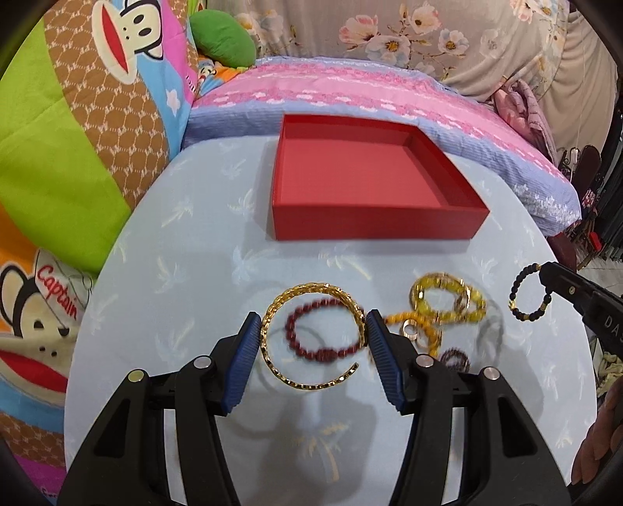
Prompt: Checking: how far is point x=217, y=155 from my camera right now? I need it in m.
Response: 0.347 m.

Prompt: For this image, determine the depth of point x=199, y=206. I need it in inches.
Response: 10.5 in.

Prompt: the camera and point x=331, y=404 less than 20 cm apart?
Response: Yes.

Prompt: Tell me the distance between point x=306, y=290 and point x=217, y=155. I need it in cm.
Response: 31.5 cm.

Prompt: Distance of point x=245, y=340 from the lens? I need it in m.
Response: 0.089 m.

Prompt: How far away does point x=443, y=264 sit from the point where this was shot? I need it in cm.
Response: 22.9 cm.

